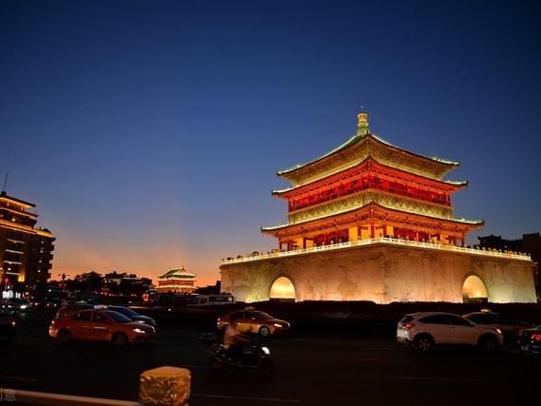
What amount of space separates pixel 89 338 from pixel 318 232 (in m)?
29.6

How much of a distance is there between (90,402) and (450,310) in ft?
93.8

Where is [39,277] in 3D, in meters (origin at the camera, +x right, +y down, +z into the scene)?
(-42.14, 13.54, 76.93)

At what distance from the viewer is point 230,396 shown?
7.66 metres

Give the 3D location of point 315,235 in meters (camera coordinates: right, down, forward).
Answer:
(4.56, 3.31, 43.37)

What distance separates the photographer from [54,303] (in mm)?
47486

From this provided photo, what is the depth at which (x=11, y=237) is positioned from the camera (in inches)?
2797

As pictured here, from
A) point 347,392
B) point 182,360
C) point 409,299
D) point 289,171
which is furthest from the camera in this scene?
point 289,171

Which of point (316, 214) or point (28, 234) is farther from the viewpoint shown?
point (28, 234)

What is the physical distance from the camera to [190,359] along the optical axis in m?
12.1

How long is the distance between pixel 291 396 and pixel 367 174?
33.3 m

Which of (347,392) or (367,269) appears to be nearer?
(347,392)

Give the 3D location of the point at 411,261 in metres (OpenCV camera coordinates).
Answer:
(11.06, 4.56, 33.48)

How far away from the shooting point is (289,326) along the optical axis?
20090 mm

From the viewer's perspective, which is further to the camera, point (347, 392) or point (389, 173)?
point (389, 173)

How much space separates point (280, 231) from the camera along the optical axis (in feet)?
151

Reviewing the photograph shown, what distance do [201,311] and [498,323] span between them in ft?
67.8

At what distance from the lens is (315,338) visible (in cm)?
1942

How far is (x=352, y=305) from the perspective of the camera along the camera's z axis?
29.4m

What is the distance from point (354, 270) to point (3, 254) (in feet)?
201

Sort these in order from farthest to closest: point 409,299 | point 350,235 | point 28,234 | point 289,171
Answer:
point 28,234
point 289,171
point 350,235
point 409,299

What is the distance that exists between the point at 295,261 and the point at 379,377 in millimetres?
30074

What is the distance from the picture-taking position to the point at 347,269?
3464 centimetres
